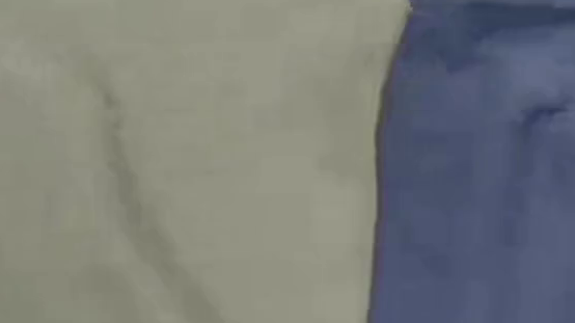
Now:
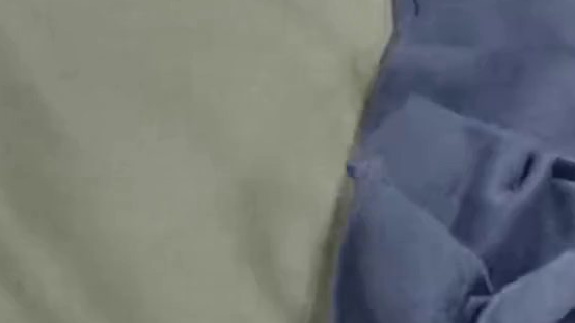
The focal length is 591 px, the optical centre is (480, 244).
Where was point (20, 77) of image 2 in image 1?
[198, 16]
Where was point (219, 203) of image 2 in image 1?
[346, 53]
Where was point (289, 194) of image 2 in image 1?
[379, 50]
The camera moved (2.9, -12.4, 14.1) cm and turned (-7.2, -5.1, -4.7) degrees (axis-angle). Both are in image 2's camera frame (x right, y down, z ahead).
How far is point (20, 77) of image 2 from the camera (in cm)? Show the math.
Same point in image 1: (198, 16)
Lens distortion: too large to triangulate
Depth ~ 15.0 cm
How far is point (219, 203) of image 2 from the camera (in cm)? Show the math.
Same point in image 1: (346, 53)
Lens distortion: too large to triangulate
Depth ~ 12.9 cm
